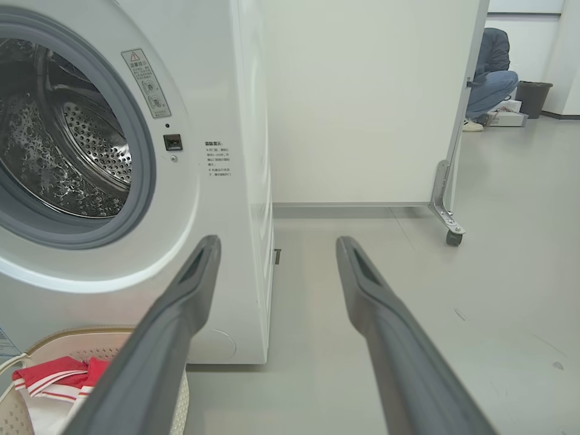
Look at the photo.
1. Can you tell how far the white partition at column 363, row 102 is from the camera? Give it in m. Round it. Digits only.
0.82
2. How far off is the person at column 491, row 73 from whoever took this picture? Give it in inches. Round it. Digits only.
76
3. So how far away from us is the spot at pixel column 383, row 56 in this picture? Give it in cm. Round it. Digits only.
76
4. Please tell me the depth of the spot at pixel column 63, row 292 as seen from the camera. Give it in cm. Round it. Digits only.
41
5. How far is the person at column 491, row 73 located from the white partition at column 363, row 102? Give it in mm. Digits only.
1646
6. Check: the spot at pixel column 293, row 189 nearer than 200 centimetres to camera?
yes
